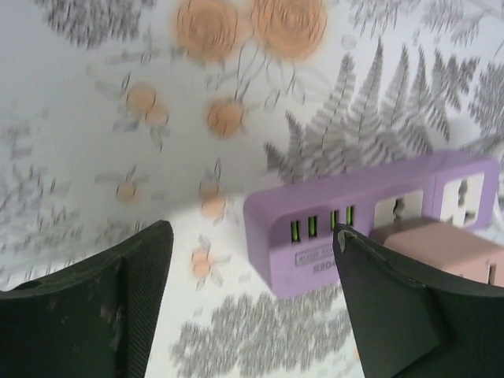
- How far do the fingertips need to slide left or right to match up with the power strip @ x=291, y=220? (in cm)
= 1.9 right
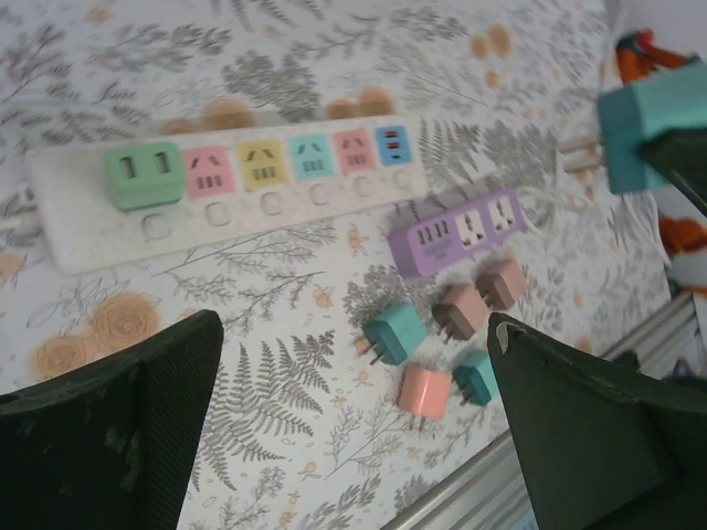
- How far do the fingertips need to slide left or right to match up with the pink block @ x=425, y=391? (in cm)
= 6.7 right
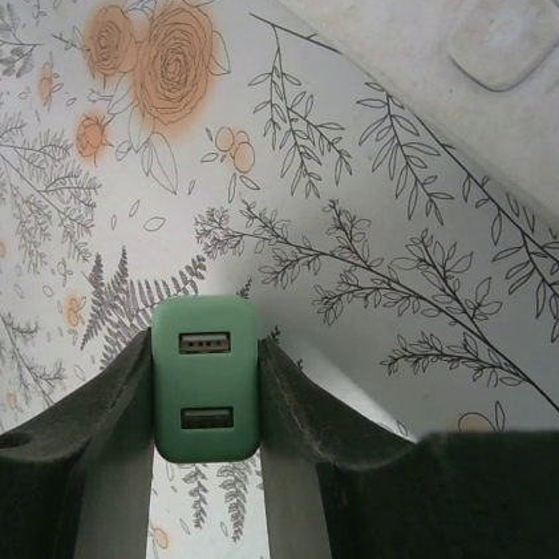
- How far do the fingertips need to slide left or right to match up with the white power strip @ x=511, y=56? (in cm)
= 5.2 right
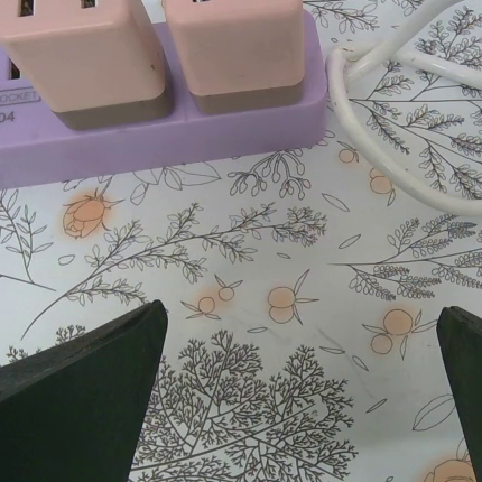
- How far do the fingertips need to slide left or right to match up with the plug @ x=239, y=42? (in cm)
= 1.8 left
